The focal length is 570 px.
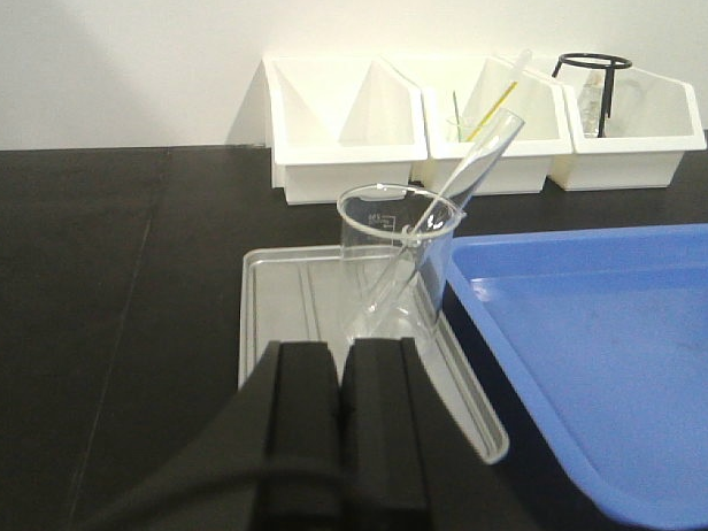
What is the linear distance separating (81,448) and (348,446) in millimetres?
278

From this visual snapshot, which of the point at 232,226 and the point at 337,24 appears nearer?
the point at 232,226

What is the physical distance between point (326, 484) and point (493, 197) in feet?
1.91

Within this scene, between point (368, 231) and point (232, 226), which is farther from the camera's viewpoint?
point (232, 226)

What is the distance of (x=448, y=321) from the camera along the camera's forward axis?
422mm

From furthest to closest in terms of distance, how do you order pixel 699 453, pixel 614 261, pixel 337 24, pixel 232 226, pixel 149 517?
pixel 337 24, pixel 232 226, pixel 614 261, pixel 699 453, pixel 149 517

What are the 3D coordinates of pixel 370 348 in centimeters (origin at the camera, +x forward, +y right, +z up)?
(10.7, 0.3, -1.6)

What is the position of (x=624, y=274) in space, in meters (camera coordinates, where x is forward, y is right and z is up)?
(0.486, 0.227, -0.007)

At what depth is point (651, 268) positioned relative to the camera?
19.37 inches

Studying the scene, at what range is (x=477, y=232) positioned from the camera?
55.1 cm

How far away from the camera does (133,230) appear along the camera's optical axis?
529 mm

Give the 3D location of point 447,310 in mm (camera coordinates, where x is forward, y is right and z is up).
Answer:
(424, 69, -34)

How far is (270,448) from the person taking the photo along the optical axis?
0.264 feet

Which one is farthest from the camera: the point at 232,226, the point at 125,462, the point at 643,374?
the point at 232,226

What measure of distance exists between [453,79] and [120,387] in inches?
23.30

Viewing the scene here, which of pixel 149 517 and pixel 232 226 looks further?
pixel 232 226

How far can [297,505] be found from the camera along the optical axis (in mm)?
71

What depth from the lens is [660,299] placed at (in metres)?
0.46

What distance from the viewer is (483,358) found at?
373 mm

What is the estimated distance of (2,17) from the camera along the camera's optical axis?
63.0cm

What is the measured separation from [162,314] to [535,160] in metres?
0.41

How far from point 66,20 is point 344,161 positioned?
1.273 ft
